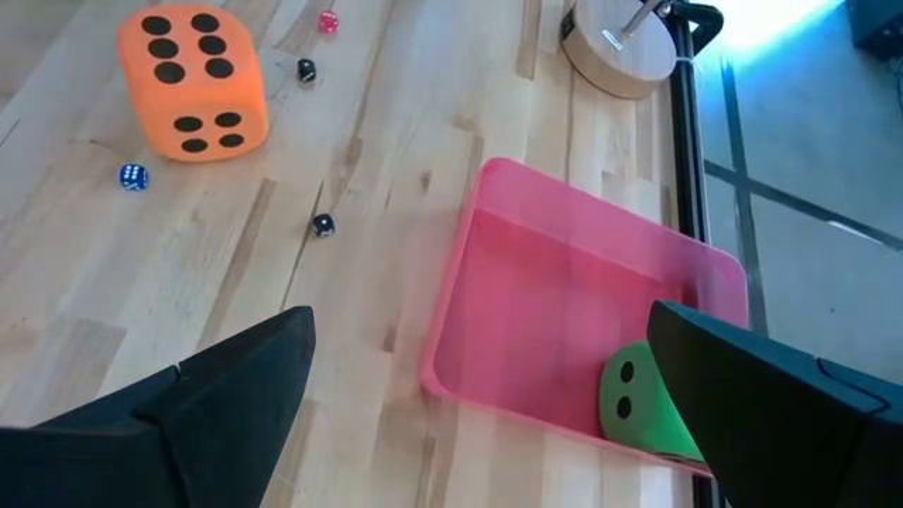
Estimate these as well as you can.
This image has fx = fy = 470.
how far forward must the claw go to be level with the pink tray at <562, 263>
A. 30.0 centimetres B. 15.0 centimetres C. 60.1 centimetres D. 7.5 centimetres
A.
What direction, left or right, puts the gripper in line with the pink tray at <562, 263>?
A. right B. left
A.
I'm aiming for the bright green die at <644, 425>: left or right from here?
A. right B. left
A.
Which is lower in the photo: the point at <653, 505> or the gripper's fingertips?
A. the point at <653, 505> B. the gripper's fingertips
A.
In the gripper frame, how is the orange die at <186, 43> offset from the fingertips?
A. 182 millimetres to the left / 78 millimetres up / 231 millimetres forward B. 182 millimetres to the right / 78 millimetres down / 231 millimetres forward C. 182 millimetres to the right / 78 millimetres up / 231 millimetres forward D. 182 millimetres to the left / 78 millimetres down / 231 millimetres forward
A.
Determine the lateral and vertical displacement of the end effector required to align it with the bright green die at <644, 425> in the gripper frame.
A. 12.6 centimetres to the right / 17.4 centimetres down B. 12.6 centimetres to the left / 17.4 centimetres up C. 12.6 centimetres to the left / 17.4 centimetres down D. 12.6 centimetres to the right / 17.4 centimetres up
A.
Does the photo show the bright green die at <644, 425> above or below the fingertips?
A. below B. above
A.
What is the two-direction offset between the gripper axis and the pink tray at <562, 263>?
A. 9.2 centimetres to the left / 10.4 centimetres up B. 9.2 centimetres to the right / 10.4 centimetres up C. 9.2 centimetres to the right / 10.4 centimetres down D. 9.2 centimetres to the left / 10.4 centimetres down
C.
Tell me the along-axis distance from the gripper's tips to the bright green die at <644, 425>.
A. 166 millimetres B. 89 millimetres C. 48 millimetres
A.
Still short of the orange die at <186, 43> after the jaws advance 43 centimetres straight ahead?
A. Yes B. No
B.
